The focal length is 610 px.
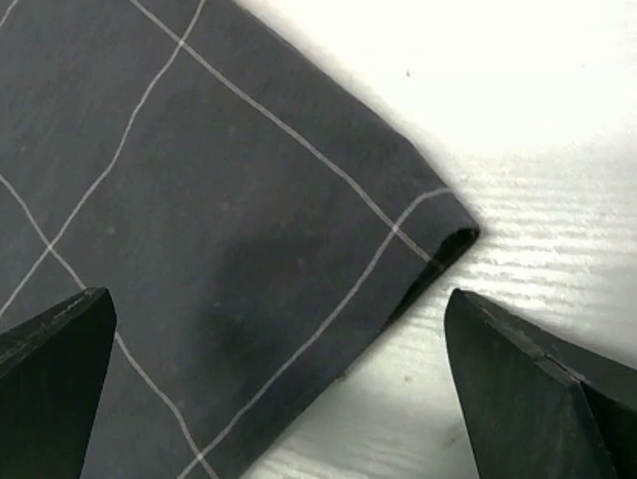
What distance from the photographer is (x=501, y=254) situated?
0.151m

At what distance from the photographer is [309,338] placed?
16.4 centimetres

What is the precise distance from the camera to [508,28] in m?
0.157

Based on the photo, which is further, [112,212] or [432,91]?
[112,212]

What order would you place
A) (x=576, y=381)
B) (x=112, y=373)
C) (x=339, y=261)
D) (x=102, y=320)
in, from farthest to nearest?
(x=112, y=373), (x=339, y=261), (x=102, y=320), (x=576, y=381)

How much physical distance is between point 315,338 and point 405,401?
0.028m

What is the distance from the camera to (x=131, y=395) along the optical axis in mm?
187

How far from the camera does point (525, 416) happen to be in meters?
0.104

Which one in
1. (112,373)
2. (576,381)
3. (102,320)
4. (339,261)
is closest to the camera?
(576,381)

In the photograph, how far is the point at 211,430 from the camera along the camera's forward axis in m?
0.173

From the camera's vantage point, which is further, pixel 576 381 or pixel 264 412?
pixel 264 412

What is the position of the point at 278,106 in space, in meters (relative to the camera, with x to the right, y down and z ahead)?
(-0.012, -0.039, 0.178)

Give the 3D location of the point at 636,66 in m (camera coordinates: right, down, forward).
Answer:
(0.074, -0.040, 0.144)

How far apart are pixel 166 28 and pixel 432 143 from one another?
0.100 meters

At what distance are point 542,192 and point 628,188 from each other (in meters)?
0.018

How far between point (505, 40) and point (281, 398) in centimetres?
11.1

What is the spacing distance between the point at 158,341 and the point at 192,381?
0.057 ft

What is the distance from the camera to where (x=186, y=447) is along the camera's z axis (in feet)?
0.577

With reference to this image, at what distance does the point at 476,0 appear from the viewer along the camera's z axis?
0.527ft

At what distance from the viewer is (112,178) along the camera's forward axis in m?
0.201

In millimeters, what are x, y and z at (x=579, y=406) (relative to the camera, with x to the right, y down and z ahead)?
(36, 23, 86)

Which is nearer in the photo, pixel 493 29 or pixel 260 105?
pixel 493 29

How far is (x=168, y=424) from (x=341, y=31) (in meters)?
0.127
